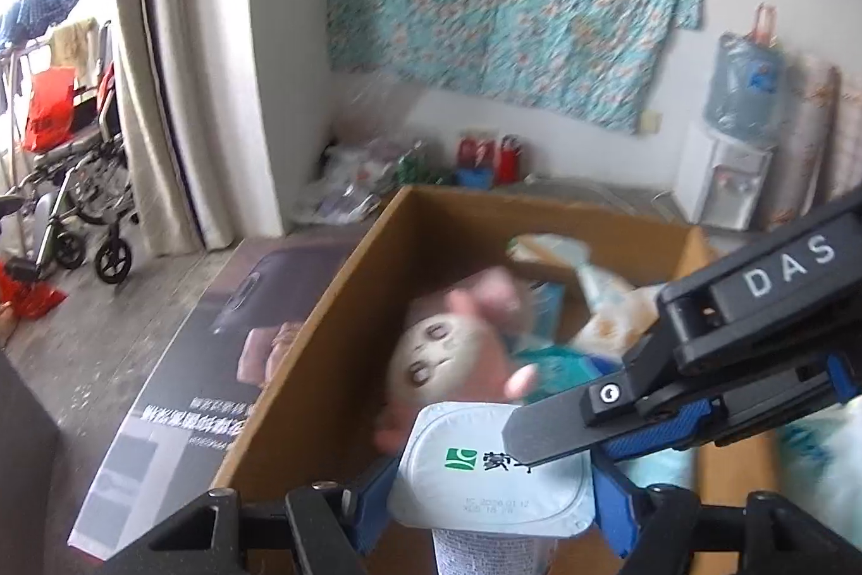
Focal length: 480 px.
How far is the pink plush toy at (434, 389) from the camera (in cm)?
34.0
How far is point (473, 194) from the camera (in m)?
0.458
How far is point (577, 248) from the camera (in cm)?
46.2
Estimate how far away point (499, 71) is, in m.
1.571
